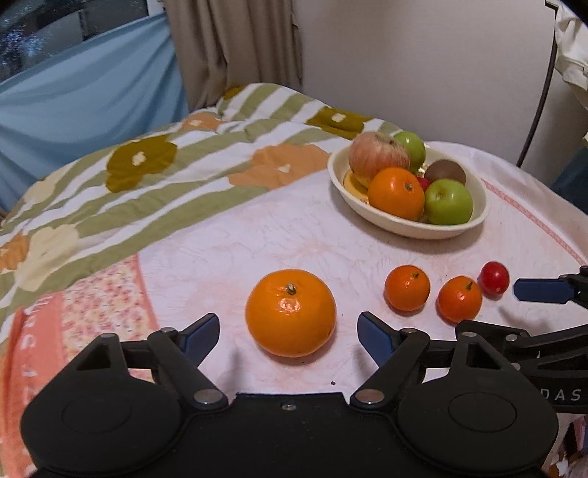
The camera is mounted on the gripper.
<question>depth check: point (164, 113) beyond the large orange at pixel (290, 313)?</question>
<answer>Yes.</answer>
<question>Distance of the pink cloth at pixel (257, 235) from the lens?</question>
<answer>0.273 m.</answer>
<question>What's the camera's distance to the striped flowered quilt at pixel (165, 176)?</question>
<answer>0.691 m.</answer>
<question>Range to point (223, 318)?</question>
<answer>0.210 m.</answer>
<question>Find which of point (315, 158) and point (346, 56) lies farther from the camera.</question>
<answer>Point (346, 56).</answer>
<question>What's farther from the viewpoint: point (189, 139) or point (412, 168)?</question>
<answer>Point (189, 139).</answer>
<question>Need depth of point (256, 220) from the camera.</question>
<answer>0.287 m.</answer>
